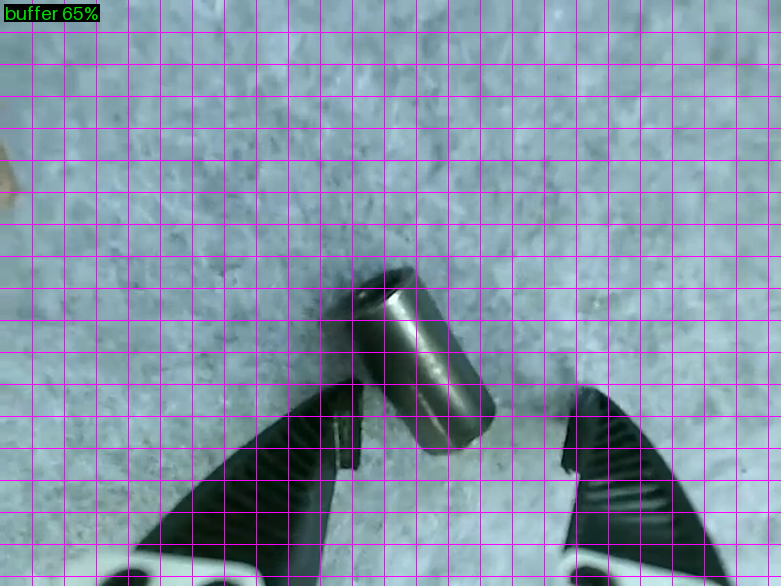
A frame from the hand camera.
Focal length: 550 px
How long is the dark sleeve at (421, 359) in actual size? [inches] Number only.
1.5
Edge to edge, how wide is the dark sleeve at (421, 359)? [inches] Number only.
0.7
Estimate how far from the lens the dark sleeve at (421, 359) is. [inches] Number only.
3.9
